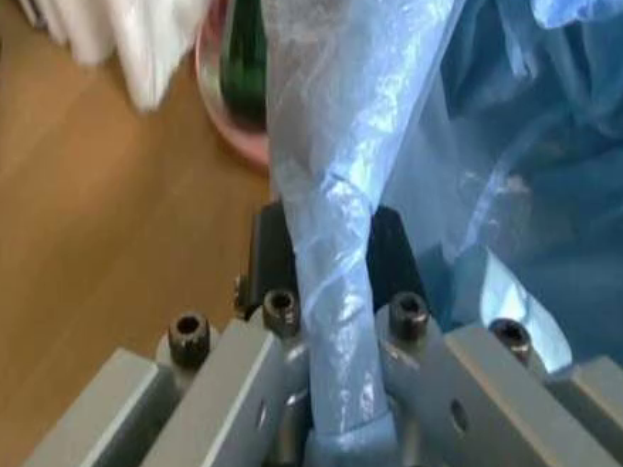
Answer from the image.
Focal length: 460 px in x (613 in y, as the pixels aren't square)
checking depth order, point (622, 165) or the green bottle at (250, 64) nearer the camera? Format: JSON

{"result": "point (622, 165)"}

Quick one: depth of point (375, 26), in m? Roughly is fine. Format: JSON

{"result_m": 0.10}

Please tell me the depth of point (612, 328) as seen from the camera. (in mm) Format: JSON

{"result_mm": 233}

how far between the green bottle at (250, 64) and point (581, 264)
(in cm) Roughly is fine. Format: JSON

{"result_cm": 30}

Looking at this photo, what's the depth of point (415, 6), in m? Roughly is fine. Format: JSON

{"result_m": 0.10}

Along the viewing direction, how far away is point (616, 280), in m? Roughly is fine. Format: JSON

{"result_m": 0.23}

